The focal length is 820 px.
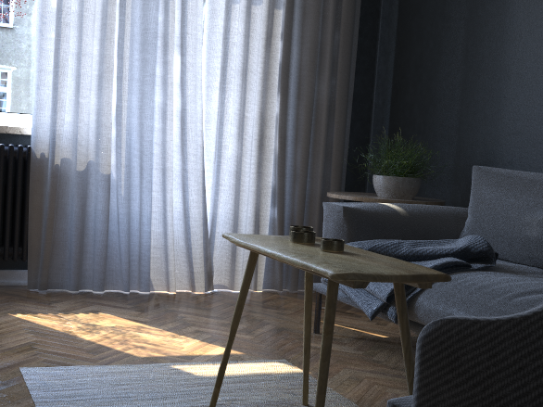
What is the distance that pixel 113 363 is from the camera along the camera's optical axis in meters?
2.93

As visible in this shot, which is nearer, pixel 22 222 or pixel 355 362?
pixel 355 362

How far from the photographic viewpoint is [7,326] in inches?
132

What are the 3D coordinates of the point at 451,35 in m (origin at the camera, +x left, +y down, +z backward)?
(-0.95, -0.88, -4.40)

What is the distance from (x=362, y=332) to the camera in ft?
12.4

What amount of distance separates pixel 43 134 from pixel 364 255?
247 centimetres

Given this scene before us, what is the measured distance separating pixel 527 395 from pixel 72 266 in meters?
3.33

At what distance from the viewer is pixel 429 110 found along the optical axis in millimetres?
4555

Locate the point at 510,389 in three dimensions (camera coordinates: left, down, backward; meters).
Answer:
(-0.34, 0.27, -1.19)

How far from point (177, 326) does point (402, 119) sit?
1.96 meters

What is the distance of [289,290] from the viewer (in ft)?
15.7

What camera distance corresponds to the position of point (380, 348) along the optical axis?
3507 millimetres

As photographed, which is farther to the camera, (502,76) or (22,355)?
(502,76)

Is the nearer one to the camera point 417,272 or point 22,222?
point 417,272

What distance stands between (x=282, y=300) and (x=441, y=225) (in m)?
1.10

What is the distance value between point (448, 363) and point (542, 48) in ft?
9.41

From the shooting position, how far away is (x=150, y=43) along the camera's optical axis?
4.26m

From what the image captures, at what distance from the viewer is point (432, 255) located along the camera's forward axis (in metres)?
3.13

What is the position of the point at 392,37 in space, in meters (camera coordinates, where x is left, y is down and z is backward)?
(-0.72, -0.99, -4.93)

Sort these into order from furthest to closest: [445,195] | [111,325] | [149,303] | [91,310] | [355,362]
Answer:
1. [445,195]
2. [149,303]
3. [91,310]
4. [111,325]
5. [355,362]

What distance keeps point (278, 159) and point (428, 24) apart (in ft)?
3.65

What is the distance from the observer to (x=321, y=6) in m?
4.65

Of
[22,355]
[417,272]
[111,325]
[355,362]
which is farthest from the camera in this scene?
[111,325]
